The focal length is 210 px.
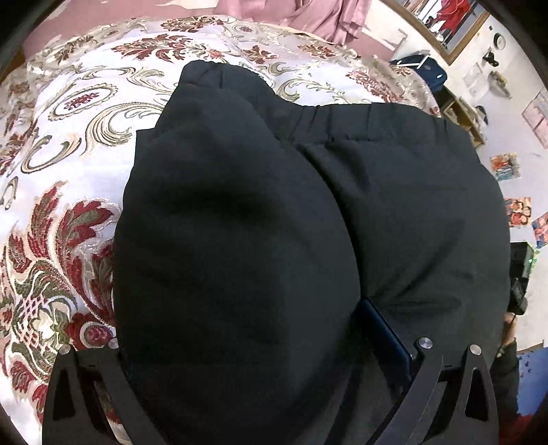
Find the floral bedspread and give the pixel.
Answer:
(69, 144)

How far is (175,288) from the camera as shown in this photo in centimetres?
7.3

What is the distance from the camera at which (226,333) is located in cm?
7.0

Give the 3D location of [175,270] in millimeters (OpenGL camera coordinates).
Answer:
(-36, -12, -75)

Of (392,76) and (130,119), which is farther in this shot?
(392,76)

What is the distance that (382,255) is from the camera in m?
0.110

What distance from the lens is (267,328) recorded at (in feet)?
0.242

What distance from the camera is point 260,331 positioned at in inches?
2.87

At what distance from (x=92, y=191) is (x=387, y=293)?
0.588ft

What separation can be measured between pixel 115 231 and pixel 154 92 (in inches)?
6.00

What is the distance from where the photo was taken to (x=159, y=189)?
0.266ft

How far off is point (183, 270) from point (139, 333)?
0.032 meters

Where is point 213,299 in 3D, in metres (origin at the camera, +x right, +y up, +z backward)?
(-0.021, -0.022, -0.074)

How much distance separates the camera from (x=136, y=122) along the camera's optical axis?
0.119 meters

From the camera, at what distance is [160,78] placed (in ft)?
0.517

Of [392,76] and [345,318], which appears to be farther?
[392,76]

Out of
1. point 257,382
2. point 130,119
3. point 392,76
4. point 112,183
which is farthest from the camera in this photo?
point 392,76

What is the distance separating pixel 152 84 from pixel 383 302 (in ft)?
0.886
